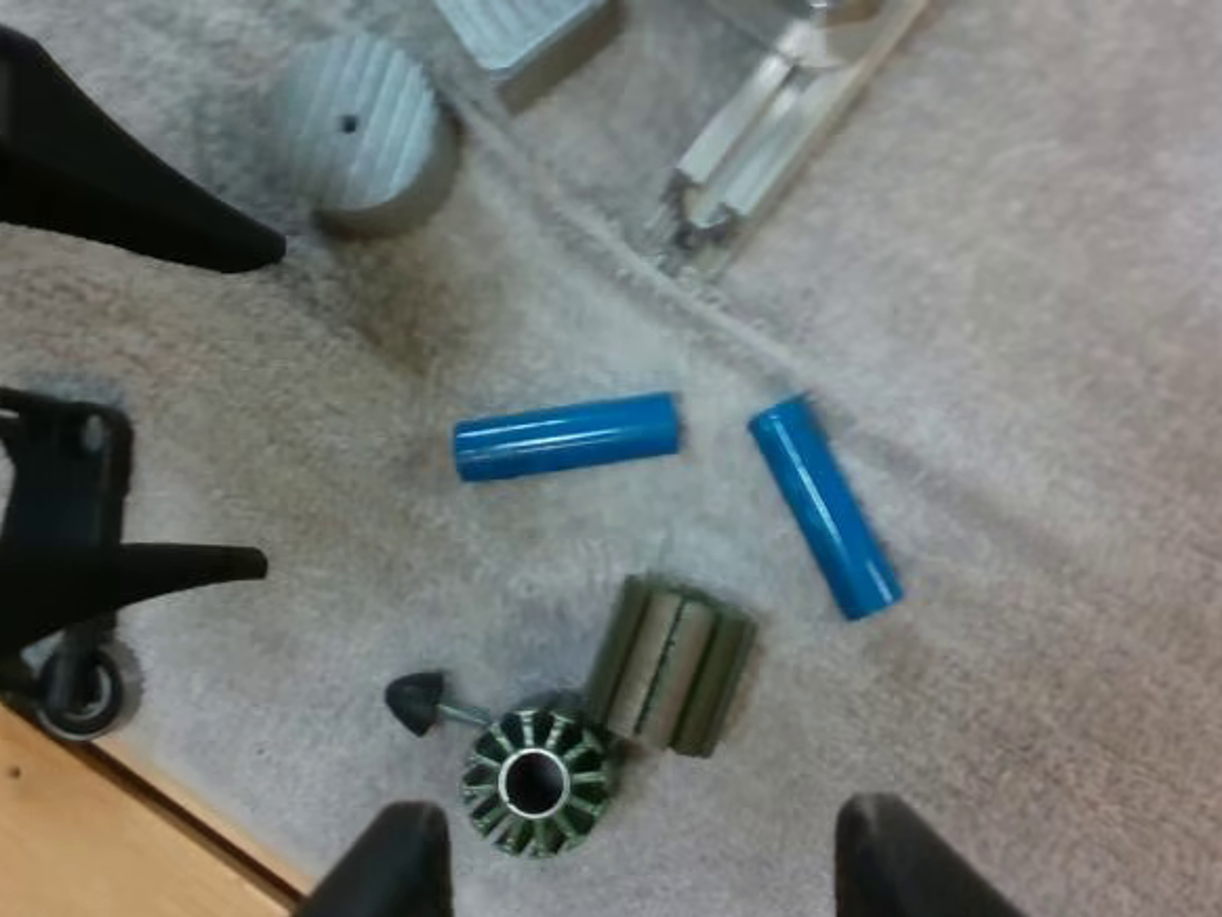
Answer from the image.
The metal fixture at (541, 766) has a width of 4.1cm.
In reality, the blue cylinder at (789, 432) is 1.7cm wide.
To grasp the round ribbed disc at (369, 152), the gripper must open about 4.7cm.
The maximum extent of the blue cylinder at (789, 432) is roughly 6.3cm.
